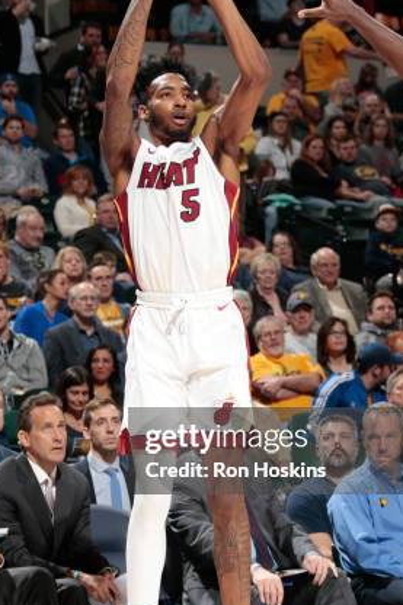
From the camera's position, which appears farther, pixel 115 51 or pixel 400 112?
pixel 400 112

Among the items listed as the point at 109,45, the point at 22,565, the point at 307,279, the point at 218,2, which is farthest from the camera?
the point at 109,45

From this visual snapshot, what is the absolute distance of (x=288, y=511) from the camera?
7.91 meters

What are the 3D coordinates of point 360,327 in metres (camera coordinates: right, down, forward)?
(1.27, 0.20, 12.40)

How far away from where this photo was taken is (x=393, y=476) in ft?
26.3

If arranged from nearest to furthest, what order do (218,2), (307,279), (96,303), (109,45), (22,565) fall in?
(218,2) → (22,565) → (96,303) → (307,279) → (109,45)

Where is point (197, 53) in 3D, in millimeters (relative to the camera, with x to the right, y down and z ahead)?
(-53, -3044, 18906)

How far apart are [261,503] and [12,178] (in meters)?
6.84

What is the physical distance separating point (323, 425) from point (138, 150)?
2.16m

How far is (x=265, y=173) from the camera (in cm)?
1474

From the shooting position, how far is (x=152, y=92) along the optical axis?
6109 millimetres

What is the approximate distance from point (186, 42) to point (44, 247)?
269 inches

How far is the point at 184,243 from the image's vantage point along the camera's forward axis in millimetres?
5996

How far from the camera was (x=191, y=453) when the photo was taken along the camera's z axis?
648 centimetres

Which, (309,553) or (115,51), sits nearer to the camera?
(115,51)

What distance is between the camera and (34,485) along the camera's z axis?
7271mm

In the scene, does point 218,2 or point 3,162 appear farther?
point 3,162

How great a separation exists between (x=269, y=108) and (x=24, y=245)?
4.99 m

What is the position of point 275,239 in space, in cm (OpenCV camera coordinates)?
(62, -53, 1295)

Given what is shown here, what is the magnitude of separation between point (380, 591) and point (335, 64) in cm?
1082

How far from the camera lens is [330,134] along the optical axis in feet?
50.5

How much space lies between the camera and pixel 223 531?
595 cm

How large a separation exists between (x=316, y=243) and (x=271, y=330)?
434cm
